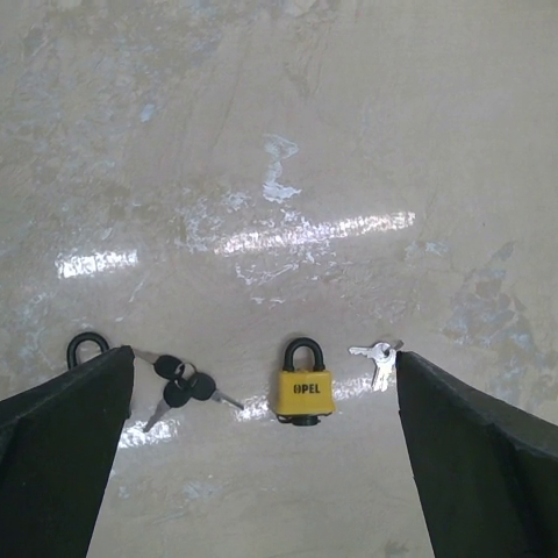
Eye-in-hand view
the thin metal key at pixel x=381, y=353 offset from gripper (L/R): 96 millimeters right
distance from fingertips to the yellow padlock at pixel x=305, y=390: 237 millimeters
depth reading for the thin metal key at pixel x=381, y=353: 416 millimeters
